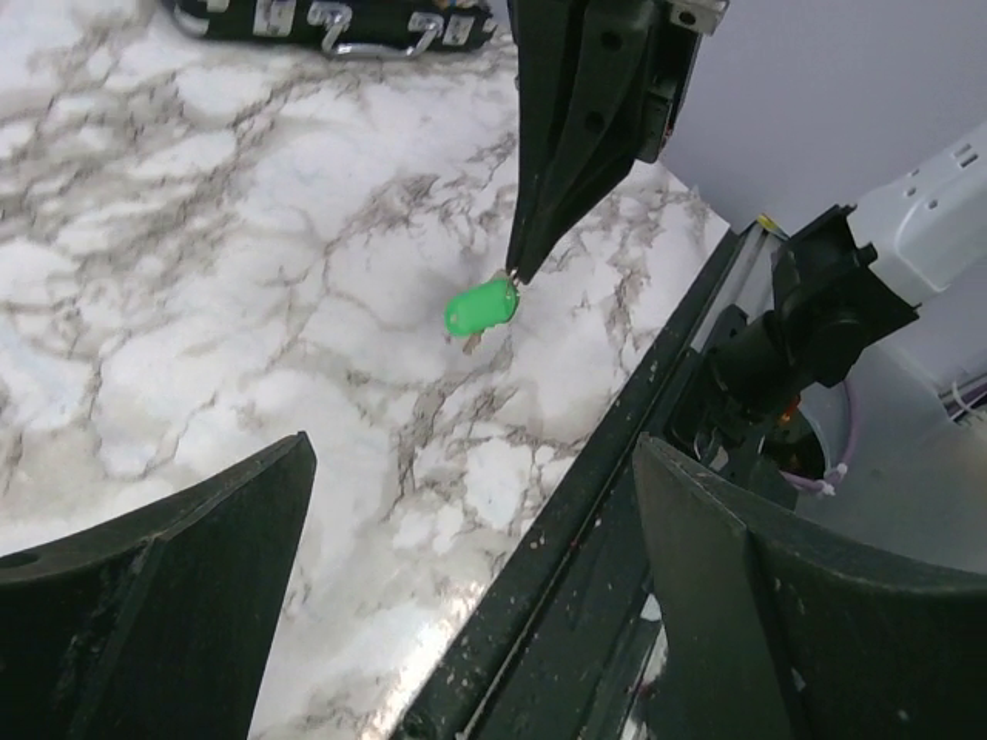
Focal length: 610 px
(1) Let's figure out how wide the green key at (x=488, y=304) is. Give it in cm. Just the number.
Solution: 2.1
(2) Need depth of the green key at (x=488, y=304) from the camera. Give it in cm. Just the number.
Solution: 29.0
